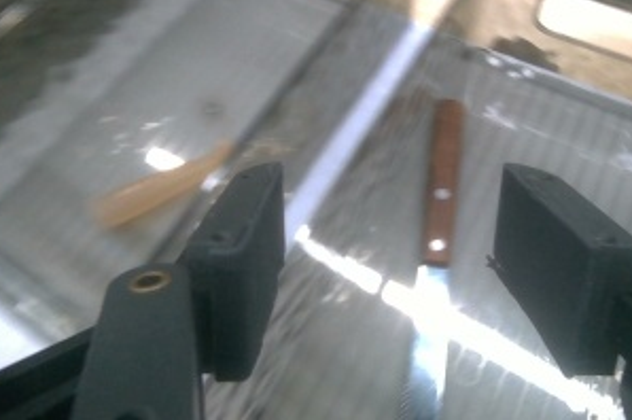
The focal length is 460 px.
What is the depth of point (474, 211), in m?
0.244
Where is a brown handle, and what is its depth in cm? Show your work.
Pixel: (450, 109)
Edge pixels: (435, 266), (450, 101)
Apparent size = √((450 − 435)² + (266 − 101)²) = 166 px
Physical size ≈ 9.0 cm
Depth = focal length × physical size / apparent size = 460 × 9.0 / 166 = 24.9 cm
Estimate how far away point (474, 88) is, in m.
0.282
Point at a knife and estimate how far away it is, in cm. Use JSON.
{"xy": [423, 393], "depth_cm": 20.4}
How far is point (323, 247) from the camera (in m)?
0.194
